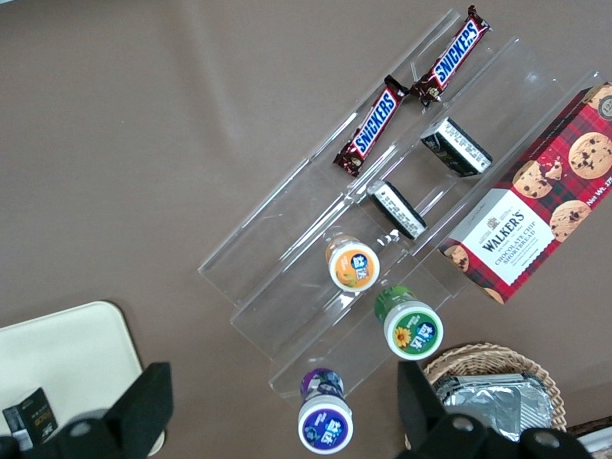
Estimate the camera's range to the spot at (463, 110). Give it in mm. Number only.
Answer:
569
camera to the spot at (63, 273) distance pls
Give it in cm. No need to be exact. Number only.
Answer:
58
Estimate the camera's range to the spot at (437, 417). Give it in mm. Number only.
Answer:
104
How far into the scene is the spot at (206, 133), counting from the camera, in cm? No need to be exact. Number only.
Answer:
57
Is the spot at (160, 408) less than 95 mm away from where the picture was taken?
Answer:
No
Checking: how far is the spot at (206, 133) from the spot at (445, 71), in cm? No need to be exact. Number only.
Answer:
33
